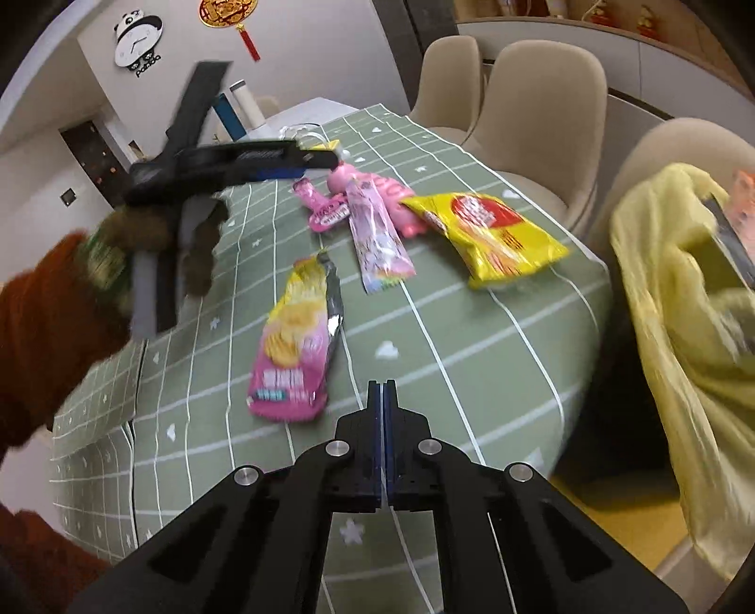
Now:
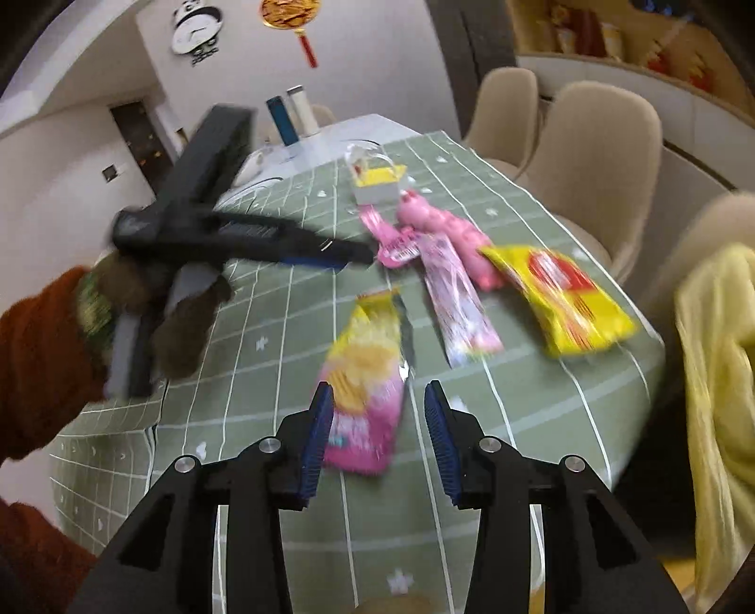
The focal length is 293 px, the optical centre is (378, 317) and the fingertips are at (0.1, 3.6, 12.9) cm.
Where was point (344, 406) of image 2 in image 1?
[280, 362]
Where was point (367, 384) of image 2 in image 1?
[298, 338]
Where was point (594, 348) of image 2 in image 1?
[522, 274]
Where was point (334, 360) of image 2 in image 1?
[271, 323]
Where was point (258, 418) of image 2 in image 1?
[215, 390]
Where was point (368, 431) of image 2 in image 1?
[303, 381]
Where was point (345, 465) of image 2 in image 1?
[286, 416]
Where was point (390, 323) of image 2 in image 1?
[318, 281]
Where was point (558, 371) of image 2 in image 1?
[488, 303]
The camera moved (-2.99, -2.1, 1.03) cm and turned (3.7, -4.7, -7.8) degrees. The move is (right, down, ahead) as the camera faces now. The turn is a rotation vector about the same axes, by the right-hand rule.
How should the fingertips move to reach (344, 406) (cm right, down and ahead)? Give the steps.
In image 1: (280, 362)
Lens distortion: too large to triangulate
Depth by eye ≈ 15.9 cm
Right of the camera ≈ -1.9 cm
Down from the camera ≈ 5.0 cm
From the fingertips = (right, down, depth) − fingertips = (-1.9, 5.0, 15.9) − (0.1, 3.6, 12.9) = (-2.0, 1.4, 3.0) cm
Would closing now pinch that exact spot? no
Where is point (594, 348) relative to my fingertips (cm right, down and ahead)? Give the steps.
In image 1: (522, 274)
Lens distortion: too large to triangulate
Depth by eye ≈ 13.8 cm
Right of the camera ≈ 12.8 cm
Down from the camera ≈ 1.8 cm
From the fingertips = (right, down, depth) − fingertips = (12.8, 1.8, 13.8) − (0.1, 3.6, 12.9) = (12.7, -1.8, 0.9) cm
Would closing now pinch that exact spot? no
